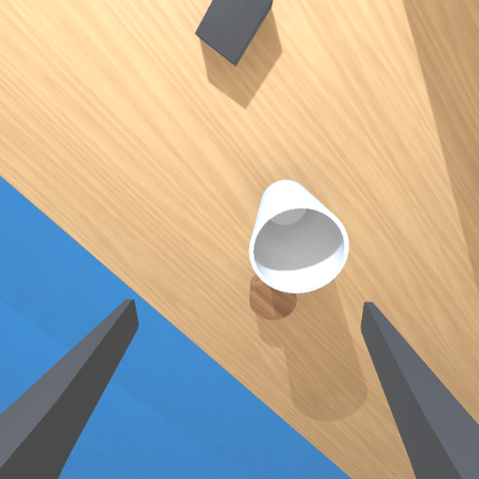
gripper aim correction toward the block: 1.7 cm left; 14.3 cm up
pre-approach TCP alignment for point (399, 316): 15.7 cm right; 12.4 cm down
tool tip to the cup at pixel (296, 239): 13.4 cm
